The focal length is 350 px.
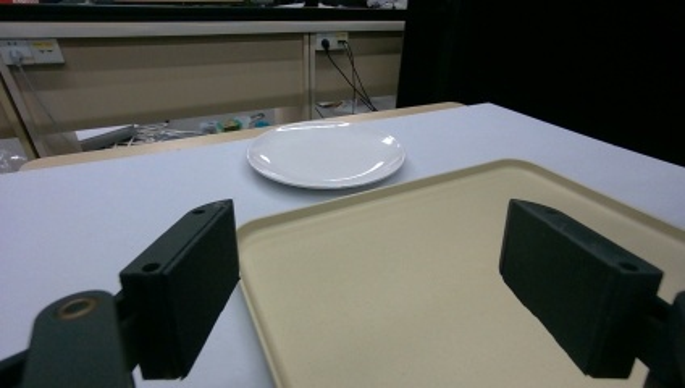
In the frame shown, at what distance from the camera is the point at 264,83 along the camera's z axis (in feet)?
5.253

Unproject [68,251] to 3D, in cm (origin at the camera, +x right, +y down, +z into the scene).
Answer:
(-22.2, 4.6, 28.2)

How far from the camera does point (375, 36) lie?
5.737ft

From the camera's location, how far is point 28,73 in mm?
1200

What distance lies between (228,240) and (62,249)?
0.911 feet

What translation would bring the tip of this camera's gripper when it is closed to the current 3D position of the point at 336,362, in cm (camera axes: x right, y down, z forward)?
(-1.3, 9.4, 9.6)

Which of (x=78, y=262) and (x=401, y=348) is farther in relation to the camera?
(x=78, y=262)

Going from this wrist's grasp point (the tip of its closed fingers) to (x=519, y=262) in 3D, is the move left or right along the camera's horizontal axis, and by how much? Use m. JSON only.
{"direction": "right", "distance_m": 0.039}

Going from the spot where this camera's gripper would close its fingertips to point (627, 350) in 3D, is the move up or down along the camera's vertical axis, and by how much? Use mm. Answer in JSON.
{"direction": "down", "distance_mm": 24}

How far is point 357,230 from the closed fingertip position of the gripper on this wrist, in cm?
21.5

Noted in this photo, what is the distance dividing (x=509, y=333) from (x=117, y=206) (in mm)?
360

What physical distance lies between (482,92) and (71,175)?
1.418 metres

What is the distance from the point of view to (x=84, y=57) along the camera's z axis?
4.107 feet

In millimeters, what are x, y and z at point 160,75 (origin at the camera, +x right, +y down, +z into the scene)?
(-725, -476, 1392)

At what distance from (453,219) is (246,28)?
52.62 inches

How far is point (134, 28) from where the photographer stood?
123.7 cm

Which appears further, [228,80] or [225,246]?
[228,80]

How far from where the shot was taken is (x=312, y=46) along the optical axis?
1.614 m

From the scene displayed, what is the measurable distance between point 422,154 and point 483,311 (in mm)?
280

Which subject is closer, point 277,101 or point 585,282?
point 585,282

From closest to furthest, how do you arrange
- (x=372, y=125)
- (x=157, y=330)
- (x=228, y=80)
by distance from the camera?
(x=157, y=330), (x=372, y=125), (x=228, y=80)

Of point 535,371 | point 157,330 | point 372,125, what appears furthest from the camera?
point 372,125

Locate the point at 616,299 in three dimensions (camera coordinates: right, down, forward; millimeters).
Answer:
(53, 20, 67)

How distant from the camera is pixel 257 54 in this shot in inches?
59.96

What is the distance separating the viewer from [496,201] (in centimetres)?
38.8

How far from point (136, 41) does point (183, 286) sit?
5.092ft

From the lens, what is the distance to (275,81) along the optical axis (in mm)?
1623
